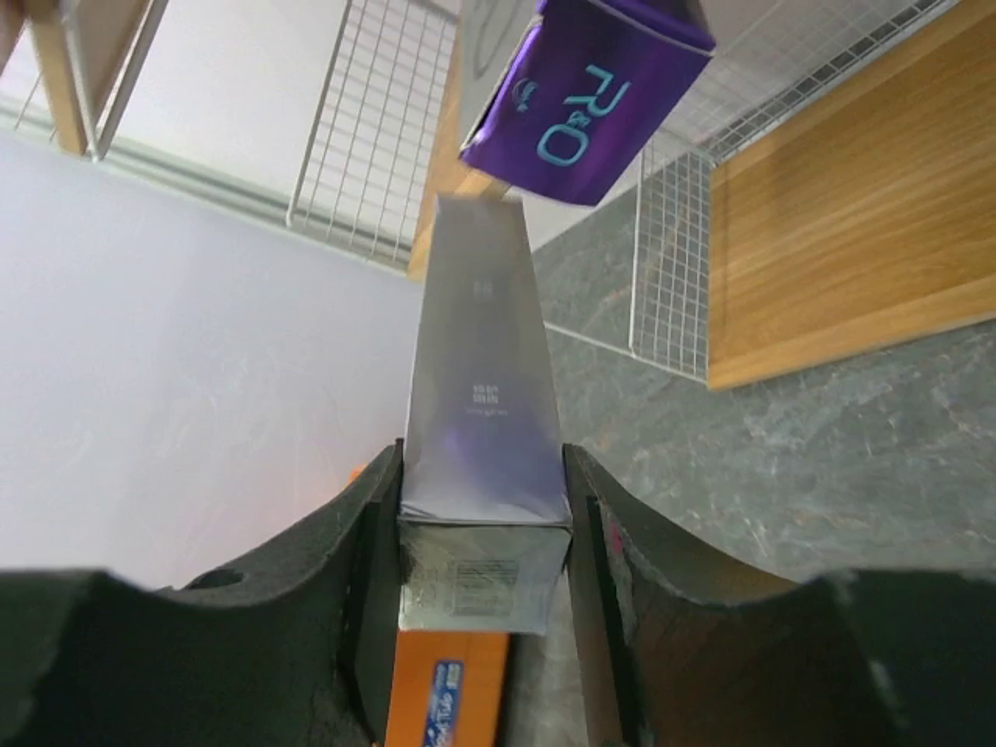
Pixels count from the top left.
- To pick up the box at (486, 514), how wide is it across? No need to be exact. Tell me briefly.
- About 3 centimeters.
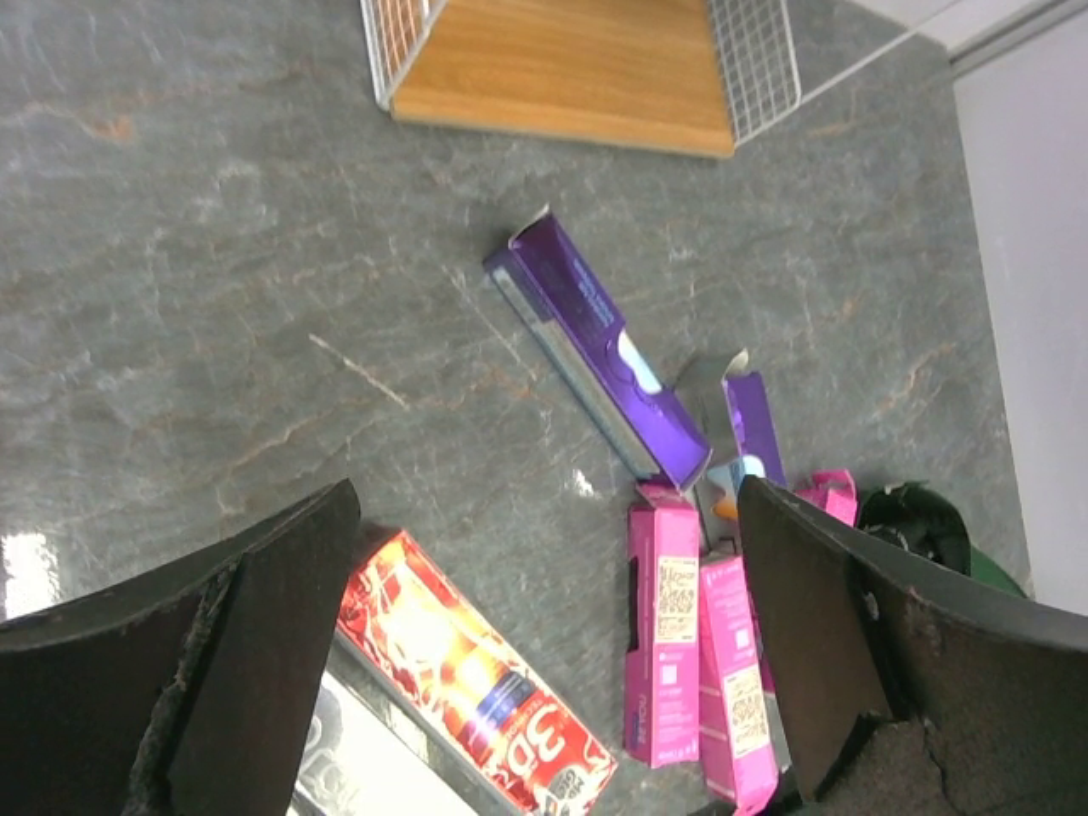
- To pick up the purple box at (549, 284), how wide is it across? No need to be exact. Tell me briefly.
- About 5 centimeters.
